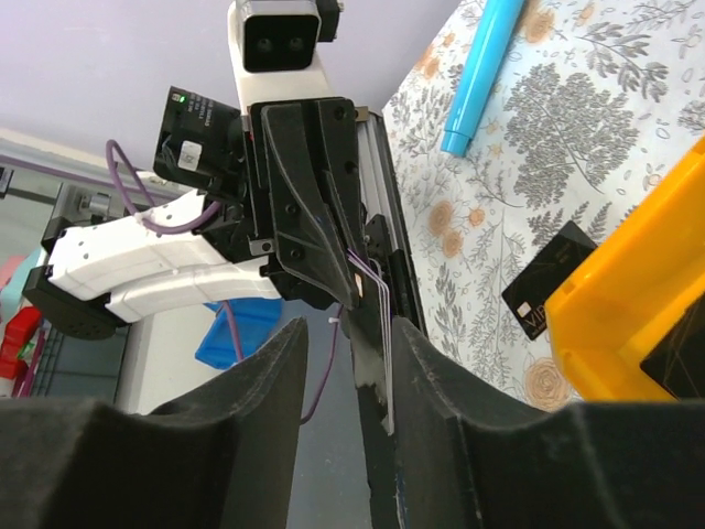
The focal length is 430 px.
- To back off from the dark credit card at column 568, row 248, should the gripper head right or left in the camera's view?
= left
- Would the part of the yellow bin at column 620, row 302 survive a crop that discards the right half of the image?
= no
